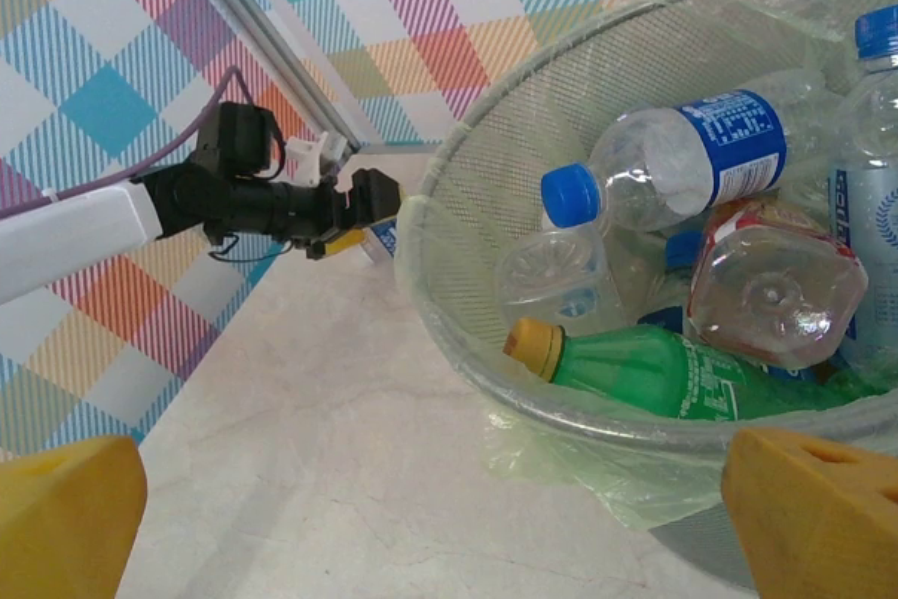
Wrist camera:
- Compared with the left side of the image, does the right side show more or less of the blue-capped bottle located at column 665, row 164?
- More
- If the camera image is displayed rotated a half-turn, which side, right or left, would the green bottle located at column 645, row 367 be on relative to the blue cap located at column 880, row 30?
- Right
- So that the arms' paths don't cross, which object should the right-hand arm in the image handle, the blue cap located at column 880, row 30 or the blue-capped bottle located at column 665, row 164?
- The blue cap
- Would rotating the camera to the left push the green bottle located at column 645, row 367 further from the centre of view?
- Yes
